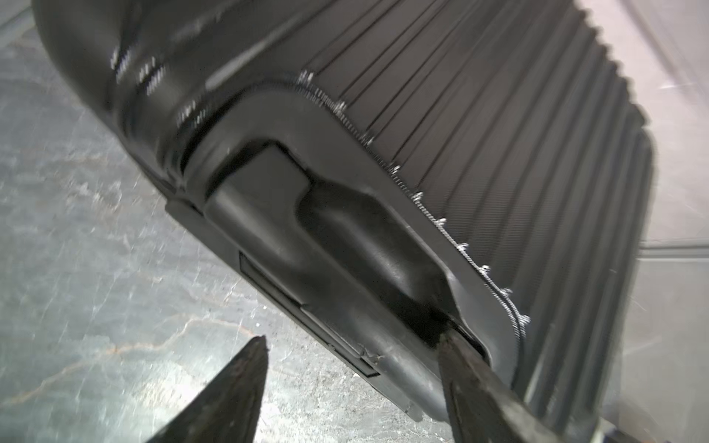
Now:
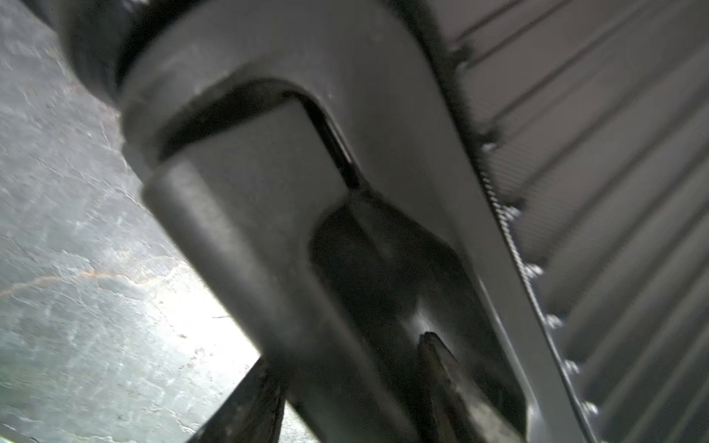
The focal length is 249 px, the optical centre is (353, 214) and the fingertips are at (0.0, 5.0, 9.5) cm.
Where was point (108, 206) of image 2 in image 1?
[118, 285]
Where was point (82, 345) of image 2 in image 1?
[113, 421]
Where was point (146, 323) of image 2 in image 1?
[170, 381]
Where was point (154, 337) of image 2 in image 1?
[180, 392]
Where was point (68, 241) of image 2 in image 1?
[88, 326]
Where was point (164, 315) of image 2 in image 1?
[184, 368]
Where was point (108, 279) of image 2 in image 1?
[129, 350]
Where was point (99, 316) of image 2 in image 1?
[126, 387]
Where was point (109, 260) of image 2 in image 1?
[127, 333]
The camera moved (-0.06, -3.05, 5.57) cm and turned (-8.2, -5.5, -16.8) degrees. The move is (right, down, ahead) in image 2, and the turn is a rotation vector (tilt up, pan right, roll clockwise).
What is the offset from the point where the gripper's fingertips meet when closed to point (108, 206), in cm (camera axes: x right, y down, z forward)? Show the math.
Match in image 1: (118, 285)
Lens distortion: small
Corrected for the turn = (118, 285) rotated by (8.2, 5.5, 16.8) degrees = (157, 184)
Shift in x = 157 - 108 = 49 px
Pixels from centre = 157 - 353 = -196 px
Depth = (focal length * move right - pixels from centre * move ahead) / shift = (249 * (-0.06) - (-196) * 5.57) / 49 = (-14.94 - (-1091.72)) / 49 = 1076.78 / 49 = 22.0 cm
Right of the camera ≈ -21.8 cm
Down from the camera ≈ -0.7 cm
From the fingertips = (right, down, depth) - fingertips = (-21.8, -0.7, 22.0) - (0.0, 5.0, 9.5) = (-21.8, -5.7, 12.5) cm
Between the fingers? no
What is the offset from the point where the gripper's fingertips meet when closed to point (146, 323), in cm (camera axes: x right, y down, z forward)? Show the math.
Match in image 1: (170, 381)
Lens distortion: small, but non-square pixels can throw off triangulation
Depth ≈ 22.8 cm
Right of the camera ≈ -19.1 cm
Down from the camera ≈ 9.4 cm
From the fingertips = (right, down, depth) - fingertips = (-19.1, 9.4, 22.8) - (0.0, 5.0, 9.5) = (-19.1, 4.4, 13.3) cm
Between the fingers? no
